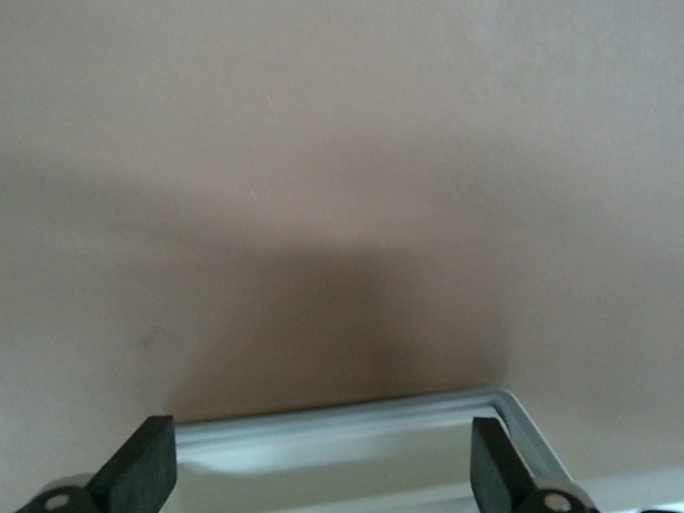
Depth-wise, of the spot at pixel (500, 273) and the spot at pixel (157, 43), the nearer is the spot at pixel (157, 43).
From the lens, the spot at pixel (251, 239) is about 32.3 centimeters away.
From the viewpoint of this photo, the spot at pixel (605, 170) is 33.4 centimeters away.
